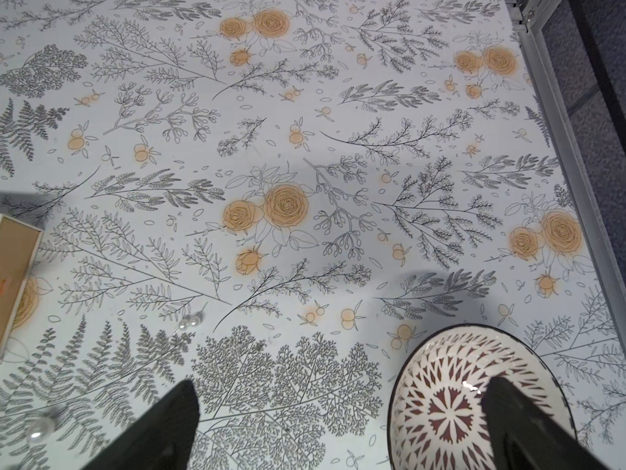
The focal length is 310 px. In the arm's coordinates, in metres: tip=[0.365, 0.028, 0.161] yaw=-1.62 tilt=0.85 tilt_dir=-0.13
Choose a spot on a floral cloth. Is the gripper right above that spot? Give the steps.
Floral cloth: at (276, 158)
Spot straight below the gripper: (323, 371)
Error right in the image: about -0.049 m
Error up in the image: about 0.169 m
Image right, in the arm's axes = (cos(yaw), sin(yaw)) = (cos(-1.62), sin(-1.62)) = (-0.049, -0.999)
Image up, in the arm's axes = (-sin(yaw), cos(yaw)) = (0.999, -0.049)
Move = error right * image right + error up * image up = -0.049 * (-0.049, -0.999) + 0.169 * (0.999, -0.049) = (0.171, 0.041) m
Target = tip + move = (0.365, 0.028) + (0.171, 0.041) = (0.536, 0.069) m
Length of the move = sqrt(0.171^2 + 0.041^2) = 0.176 m
Lined up (within 0.02 m)? 0.176 >= 0.02, so no
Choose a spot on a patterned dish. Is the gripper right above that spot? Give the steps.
Patterned dish: at (439, 432)
Spot straight below the gripper: (323, 371)
Error right in the image: about 0.085 m
Error up in the image: about -0.038 m
Image right, in the arm's axes = (cos(yaw), sin(yaw)) = (cos(-1.62), sin(-1.62)) = (-0.049, -0.999)
Image up, in the arm's axes = (-sin(yaw), cos(yaw)) = (0.999, -0.049)
Move = error right * image right + error up * image up = 0.085 * (-0.049, -0.999) + (-0.038) * (0.999, -0.049) = (-0.042, -0.083) m
Target = tip + move = (0.365, 0.028) + (-0.042, -0.083) = (0.323, -0.055) m
Length of the move = sqrt((-0.042)^2 + (-0.083)^2) = 0.093 m
Lined up (within 0.02 m)? 0.093 >= 0.02, so no
